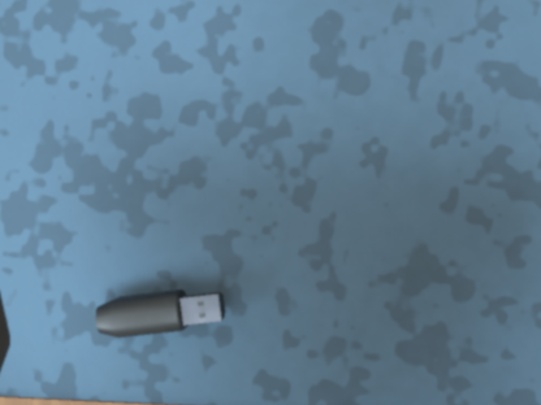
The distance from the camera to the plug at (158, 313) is 18.6 centimetres.
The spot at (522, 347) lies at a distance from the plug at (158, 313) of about 10.8 centimetres.
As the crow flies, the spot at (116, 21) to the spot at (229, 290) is 9.2 centimetres.
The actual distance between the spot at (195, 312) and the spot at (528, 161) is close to 10.8 centimetres.
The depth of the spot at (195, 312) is 18.8 centimetres.
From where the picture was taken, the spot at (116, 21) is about 19.8 centimetres away.
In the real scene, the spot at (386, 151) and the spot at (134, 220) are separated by 8.1 centimetres, point to point.
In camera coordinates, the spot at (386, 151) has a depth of 19.1 centimetres.
